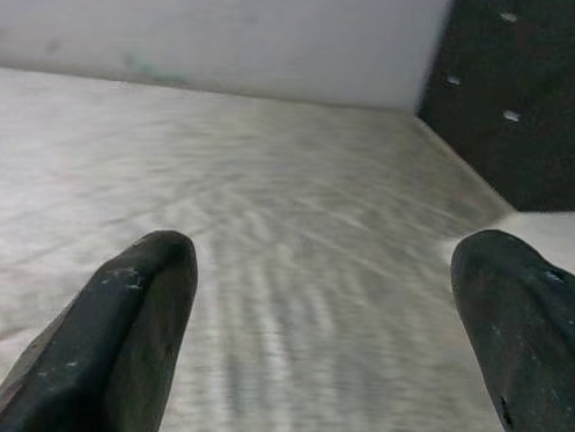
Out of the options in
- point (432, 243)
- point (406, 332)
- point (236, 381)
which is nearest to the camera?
point (236, 381)

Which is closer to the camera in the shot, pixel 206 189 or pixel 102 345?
pixel 102 345

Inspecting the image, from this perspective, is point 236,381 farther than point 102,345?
Yes

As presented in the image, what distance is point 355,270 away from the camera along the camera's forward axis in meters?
0.722

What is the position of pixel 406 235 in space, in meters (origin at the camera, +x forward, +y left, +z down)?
(0.833, -0.212, 0.036)

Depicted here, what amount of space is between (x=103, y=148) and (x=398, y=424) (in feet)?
2.360

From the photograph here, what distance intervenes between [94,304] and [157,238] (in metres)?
0.028

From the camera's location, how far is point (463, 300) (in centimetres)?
9.8

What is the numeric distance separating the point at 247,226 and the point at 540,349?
2.335ft

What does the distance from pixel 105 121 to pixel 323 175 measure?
0.478 meters

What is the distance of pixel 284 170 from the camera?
3.142 ft

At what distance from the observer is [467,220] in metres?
0.915

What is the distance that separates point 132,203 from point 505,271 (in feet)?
2.468

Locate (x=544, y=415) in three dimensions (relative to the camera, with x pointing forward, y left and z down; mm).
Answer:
(68, -38, 30)

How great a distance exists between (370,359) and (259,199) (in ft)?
1.236

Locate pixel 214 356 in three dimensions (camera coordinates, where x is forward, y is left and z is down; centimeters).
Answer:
(53.7, 8.4, 16.1)

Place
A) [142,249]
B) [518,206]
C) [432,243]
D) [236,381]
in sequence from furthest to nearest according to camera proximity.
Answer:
1. [518,206]
2. [432,243]
3. [236,381]
4. [142,249]

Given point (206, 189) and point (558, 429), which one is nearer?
point (558, 429)

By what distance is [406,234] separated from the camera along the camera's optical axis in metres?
0.837

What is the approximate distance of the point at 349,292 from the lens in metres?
0.676

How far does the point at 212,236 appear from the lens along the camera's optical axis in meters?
0.731

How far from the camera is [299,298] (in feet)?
2.115

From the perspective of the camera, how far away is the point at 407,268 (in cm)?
75.3
